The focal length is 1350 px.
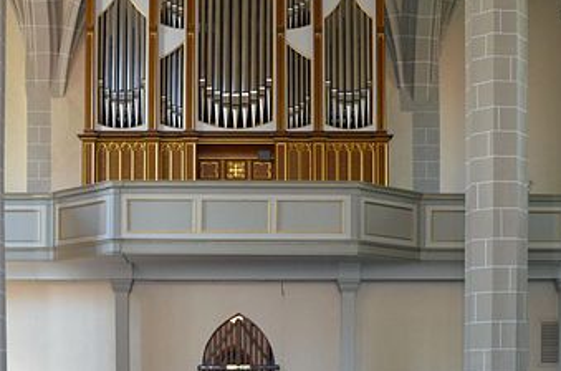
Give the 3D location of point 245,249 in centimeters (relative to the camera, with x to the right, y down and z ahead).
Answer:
(-51, 93, 1978)

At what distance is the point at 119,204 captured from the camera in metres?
19.6

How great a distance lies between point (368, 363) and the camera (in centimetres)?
2194

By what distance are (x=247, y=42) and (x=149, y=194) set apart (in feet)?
10.3

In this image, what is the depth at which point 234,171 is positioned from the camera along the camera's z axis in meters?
21.4

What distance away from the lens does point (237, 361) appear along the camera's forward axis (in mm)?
21918

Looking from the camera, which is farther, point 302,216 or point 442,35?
point 442,35

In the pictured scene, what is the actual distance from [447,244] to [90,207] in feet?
18.4

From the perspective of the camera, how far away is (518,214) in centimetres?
1701

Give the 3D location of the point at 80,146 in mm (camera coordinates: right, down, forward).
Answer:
(-3617, -702, 24383)

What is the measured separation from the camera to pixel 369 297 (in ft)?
72.2

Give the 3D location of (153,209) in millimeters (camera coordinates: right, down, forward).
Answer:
(-1859, 350, 19707)

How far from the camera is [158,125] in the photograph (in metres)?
21.0

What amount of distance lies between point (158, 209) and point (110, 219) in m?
0.72

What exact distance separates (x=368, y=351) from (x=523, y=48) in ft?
22.2

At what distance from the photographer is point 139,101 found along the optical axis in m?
21.1

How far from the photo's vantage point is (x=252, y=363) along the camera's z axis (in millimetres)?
21909

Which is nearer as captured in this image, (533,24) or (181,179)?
(181,179)

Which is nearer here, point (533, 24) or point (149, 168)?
point (149, 168)

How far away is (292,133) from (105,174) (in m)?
2.98

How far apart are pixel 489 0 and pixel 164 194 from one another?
5631 millimetres
